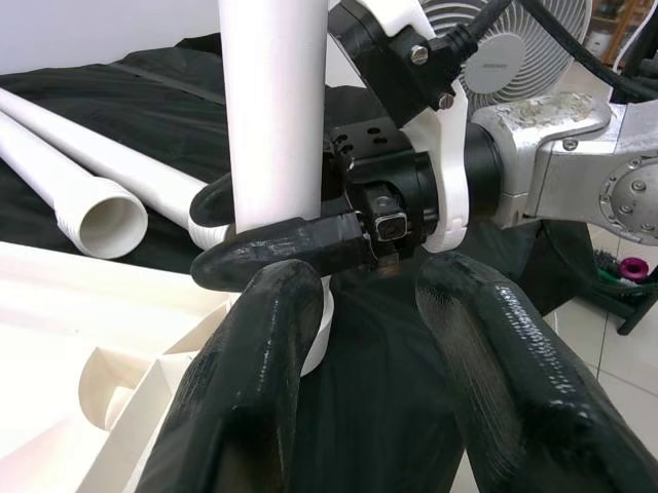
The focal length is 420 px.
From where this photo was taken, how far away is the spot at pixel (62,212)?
0.279m
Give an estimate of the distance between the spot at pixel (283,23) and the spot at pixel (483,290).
0.110m
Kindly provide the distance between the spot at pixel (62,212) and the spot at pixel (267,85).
0.212m
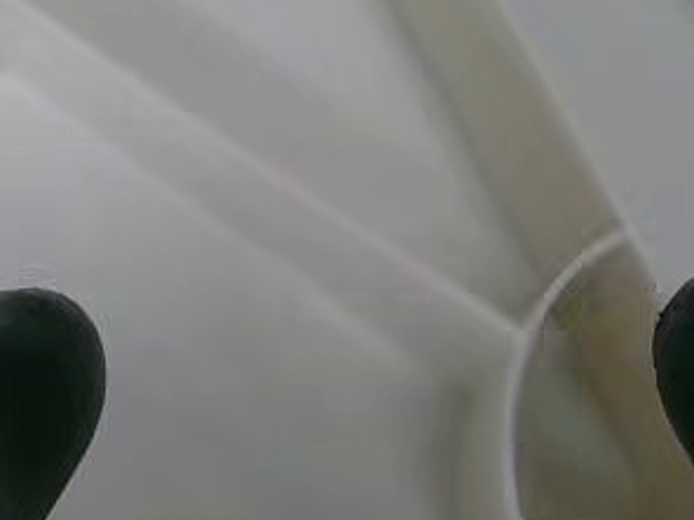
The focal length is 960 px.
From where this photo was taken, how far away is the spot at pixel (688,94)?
0.153m
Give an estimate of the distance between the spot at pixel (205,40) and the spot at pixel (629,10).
0.070m
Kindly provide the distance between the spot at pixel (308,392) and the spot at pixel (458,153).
0.044m
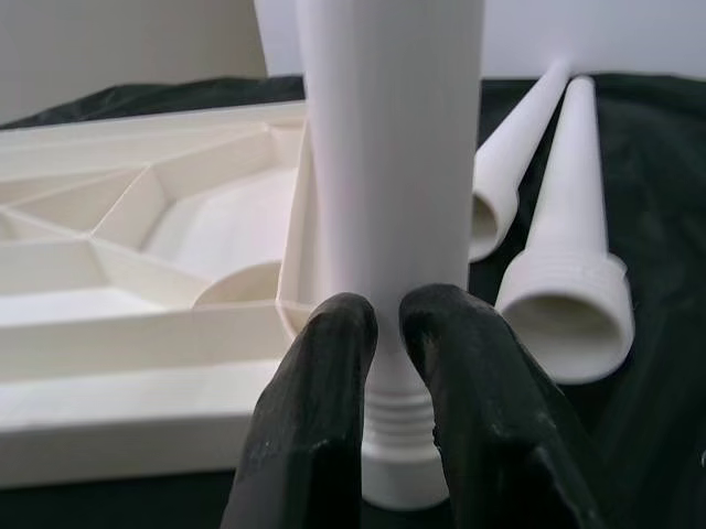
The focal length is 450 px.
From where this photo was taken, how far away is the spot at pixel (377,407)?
0.112m
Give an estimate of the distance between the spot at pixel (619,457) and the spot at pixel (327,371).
0.129m
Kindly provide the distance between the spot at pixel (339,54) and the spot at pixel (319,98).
0.010m
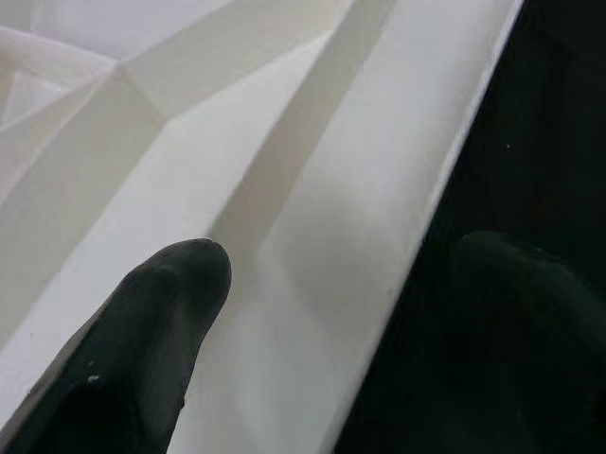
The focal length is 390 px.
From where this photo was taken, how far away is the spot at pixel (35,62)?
0.209m
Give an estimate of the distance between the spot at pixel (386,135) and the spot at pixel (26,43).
0.193m
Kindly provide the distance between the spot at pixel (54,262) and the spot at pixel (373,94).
0.166m
